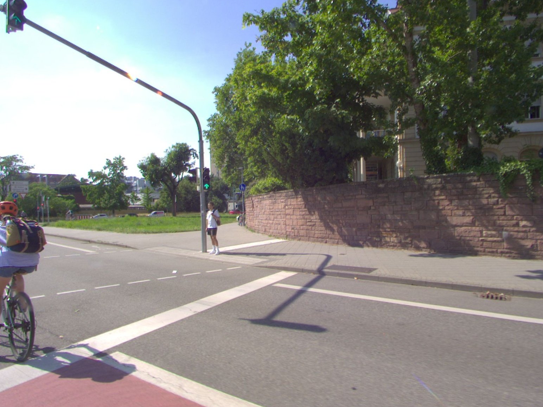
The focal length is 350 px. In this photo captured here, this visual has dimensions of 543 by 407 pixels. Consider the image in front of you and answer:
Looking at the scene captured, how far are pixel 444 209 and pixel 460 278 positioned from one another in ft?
12.1

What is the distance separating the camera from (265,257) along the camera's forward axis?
37.8 ft

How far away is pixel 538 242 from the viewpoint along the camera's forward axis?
901 centimetres

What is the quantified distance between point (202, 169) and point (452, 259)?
903 cm

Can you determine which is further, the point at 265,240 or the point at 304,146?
the point at 265,240

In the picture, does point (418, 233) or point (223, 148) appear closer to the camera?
point (418, 233)

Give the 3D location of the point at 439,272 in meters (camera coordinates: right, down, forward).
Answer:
(3.95, 1.56, 8.10)

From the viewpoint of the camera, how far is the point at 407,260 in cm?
968

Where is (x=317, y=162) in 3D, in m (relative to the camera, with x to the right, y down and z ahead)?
(1.80, -1.52, 13.46)

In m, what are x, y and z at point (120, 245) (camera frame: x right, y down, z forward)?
(-7.36, 1.96, 16.72)

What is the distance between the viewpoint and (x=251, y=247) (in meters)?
14.0

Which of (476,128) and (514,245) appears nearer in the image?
(514,245)

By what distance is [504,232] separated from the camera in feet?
31.2

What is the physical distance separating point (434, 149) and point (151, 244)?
1262 cm

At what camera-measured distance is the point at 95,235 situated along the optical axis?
22.1 metres

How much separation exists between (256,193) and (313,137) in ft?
30.4

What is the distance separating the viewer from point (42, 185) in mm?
75729

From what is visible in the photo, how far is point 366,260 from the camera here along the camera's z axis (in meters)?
9.84

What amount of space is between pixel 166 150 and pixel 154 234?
111 feet

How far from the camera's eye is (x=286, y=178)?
15.5m

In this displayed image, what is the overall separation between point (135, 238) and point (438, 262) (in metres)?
15.7

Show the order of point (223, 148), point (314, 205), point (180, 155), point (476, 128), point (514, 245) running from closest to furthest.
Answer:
point (514, 245)
point (476, 128)
point (314, 205)
point (223, 148)
point (180, 155)

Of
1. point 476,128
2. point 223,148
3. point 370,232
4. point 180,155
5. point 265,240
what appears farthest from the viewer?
point 180,155
